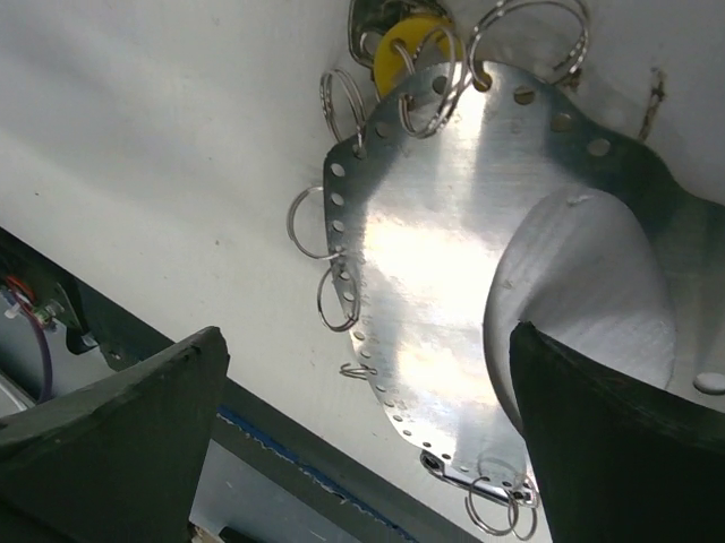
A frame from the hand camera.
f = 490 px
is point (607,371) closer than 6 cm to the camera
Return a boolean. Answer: False
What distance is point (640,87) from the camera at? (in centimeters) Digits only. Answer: 9.4
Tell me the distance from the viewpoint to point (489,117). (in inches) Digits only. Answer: 4.4
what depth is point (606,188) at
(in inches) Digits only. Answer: 4.3
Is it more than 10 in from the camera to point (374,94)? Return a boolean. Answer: False
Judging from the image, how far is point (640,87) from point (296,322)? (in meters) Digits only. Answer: 0.158
